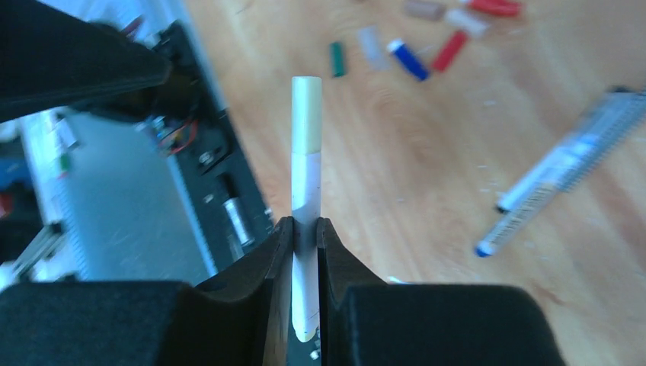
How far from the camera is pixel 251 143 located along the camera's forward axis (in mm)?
376

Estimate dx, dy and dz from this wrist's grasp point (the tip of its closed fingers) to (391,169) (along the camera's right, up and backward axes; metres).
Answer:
(0.068, 0.030, -0.139)

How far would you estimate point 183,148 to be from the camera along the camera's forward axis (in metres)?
0.433

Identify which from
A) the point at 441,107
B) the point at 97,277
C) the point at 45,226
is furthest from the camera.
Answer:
the point at 45,226

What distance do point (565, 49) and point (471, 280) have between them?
177 mm

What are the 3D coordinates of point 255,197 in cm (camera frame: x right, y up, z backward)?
(-7.4, -1.8, -37.5)

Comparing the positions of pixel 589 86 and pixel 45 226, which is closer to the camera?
pixel 589 86

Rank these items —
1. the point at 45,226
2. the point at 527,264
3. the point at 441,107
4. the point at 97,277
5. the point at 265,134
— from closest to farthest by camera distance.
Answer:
the point at 527,264 → the point at 441,107 → the point at 265,134 → the point at 97,277 → the point at 45,226

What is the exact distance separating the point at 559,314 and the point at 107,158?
0.632 m

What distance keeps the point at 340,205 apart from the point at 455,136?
0.396ft

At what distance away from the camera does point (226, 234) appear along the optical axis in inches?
15.67

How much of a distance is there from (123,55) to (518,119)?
0.818 feet

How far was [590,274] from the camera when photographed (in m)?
0.216

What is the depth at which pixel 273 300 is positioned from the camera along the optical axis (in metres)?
0.077

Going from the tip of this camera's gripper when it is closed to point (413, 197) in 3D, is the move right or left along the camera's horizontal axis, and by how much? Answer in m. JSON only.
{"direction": "right", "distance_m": 0.085}

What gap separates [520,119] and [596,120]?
0.146 feet

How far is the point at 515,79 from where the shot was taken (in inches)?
9.21

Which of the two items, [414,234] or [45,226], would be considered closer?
[414,234]

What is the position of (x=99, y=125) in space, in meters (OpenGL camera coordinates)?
(-0.381, 0.096, -0.560)

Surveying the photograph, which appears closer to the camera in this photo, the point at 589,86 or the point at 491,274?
the point at 589,86

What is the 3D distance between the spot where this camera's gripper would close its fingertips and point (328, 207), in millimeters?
176

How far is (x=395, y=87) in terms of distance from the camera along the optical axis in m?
0.282

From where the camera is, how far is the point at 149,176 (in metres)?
0.484

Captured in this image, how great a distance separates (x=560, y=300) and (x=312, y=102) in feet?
0.745

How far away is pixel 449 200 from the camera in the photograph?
263 mm

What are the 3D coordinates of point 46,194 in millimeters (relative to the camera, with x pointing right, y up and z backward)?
(-585, -28, -692)

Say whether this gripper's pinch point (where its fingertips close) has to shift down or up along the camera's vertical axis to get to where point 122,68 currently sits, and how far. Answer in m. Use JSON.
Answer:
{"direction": "up", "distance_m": 0.071}
